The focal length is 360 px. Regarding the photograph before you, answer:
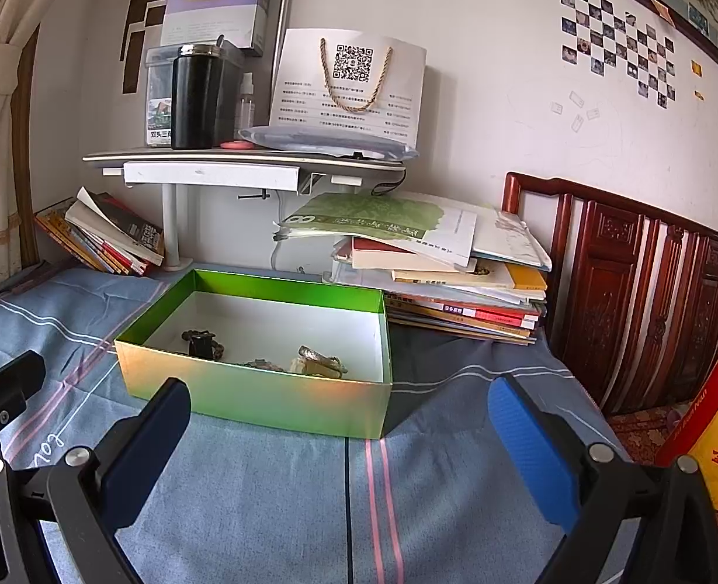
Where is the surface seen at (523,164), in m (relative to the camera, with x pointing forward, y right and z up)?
(0.668, 0.350, 0.263)

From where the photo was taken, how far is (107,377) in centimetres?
34.3

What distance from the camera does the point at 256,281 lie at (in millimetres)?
482

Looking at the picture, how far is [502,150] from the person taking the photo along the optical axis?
2.157ft

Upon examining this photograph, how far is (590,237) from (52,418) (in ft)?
3.268

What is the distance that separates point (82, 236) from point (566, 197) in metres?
1.012

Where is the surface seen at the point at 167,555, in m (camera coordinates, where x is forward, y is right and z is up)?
(0.182, -0.135, -0.195)

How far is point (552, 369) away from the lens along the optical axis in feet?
1.540

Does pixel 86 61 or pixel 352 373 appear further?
pixel 86 61

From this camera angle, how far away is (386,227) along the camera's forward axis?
45.1cm

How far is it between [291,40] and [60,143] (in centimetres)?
57.0

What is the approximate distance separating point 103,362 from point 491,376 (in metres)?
0.498

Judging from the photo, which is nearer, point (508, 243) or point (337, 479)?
point (337, 479)

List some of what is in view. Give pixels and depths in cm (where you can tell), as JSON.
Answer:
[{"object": "dark bead bracelet", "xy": [199, 335]}, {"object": "shiny green box", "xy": [253, 398], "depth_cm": 31.3}, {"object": "carved wooden headboard", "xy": [667, 277]}]

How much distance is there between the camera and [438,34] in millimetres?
564

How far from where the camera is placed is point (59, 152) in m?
0.551

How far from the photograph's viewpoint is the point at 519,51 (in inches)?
22.50

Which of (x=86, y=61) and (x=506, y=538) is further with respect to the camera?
(x=86, y=61)
